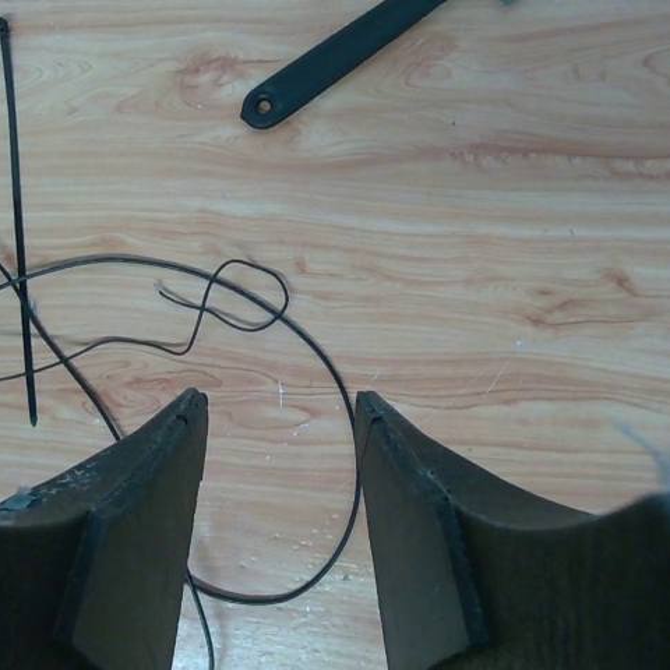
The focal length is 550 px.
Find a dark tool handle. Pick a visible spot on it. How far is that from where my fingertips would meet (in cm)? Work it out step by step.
Where the fingertips would meet: at (259, 403), depth ≈ 14.9 cm
Dark tool handle: at (330, 62), depth ≈ 29.2 cm
Ahead = object depth - fingertip depth = 29.2 - 14.9 = 14.3 cm
Right of the fingertips ≈ 3.2 cm
Down from the fingertips ≈ -16.5 cm
Straight-line distance = √(ahead² + right² + down²) = √(14.3² + 3.2² + (-16.5)²) = 22.1 cm
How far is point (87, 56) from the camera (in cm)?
32.4
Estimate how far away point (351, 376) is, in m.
0.288
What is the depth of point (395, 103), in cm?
29.2
